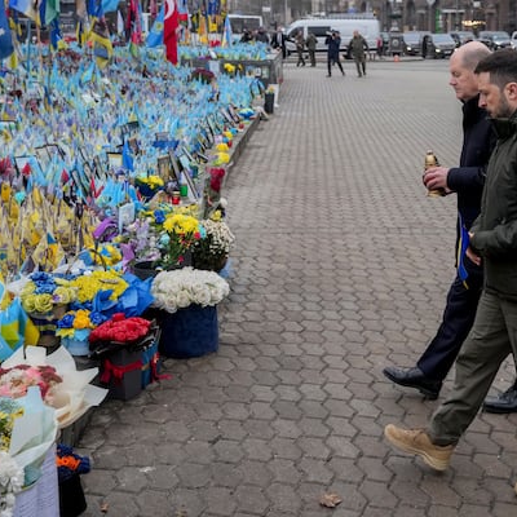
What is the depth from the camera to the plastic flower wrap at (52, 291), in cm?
476.6
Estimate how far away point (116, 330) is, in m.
4.660
